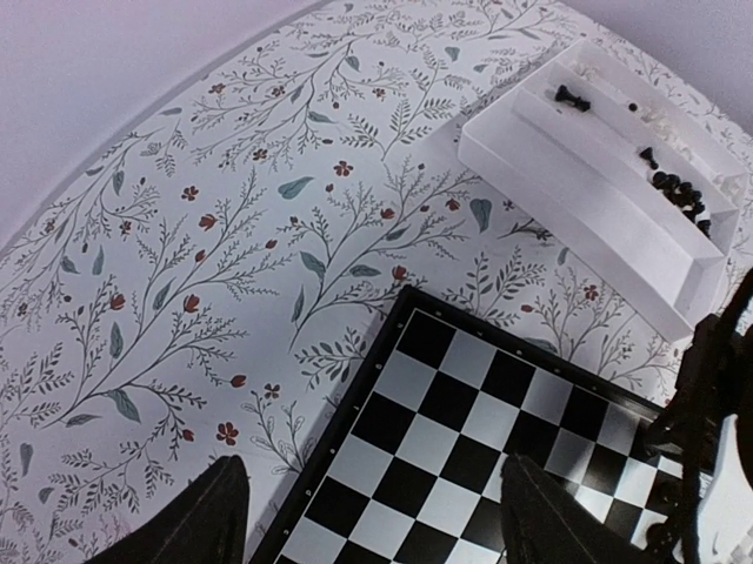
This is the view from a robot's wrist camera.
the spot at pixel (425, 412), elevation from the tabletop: 0.017 meters
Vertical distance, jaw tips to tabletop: 0.172 meters
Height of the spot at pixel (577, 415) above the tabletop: 0.017 meters
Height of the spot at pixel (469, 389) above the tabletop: 0.017 meters
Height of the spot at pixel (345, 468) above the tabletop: 0.017 meters
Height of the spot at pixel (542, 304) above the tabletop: 0.000 meters
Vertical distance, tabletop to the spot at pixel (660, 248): 0.000 meters
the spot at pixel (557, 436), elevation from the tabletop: 0.017 meters
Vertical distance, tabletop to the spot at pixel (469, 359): 0.016 meters
